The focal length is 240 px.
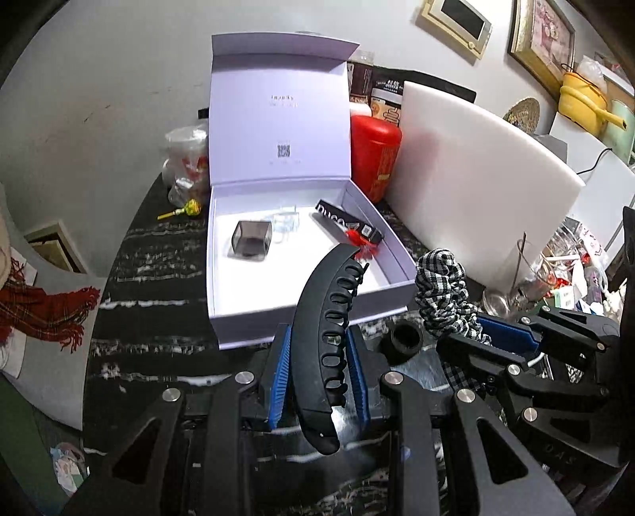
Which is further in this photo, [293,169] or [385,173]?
[385,173]

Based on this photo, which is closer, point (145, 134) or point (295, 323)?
point (295, 323)

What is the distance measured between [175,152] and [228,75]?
0.479 feet

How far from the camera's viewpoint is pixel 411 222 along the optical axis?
399 millimetres

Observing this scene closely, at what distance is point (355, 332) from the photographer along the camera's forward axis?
113 mm

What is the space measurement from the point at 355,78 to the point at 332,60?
0.071m

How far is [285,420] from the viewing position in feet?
0.619

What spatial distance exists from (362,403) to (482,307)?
339 mm

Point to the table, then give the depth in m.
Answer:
[158,317], 0.235 m

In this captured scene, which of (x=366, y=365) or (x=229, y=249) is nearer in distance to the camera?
(x=366, y=365)

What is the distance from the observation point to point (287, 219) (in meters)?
0.362

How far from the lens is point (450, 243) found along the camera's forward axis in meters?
0.348

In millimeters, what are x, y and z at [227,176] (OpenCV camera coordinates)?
(-131, -135, 324)

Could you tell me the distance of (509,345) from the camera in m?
0.108

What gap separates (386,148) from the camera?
1.160 ft

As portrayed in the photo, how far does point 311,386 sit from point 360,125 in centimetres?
38.3

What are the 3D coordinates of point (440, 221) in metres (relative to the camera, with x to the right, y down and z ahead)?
(0.197, -0.075, 0.348)

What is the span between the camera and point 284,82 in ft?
0.973
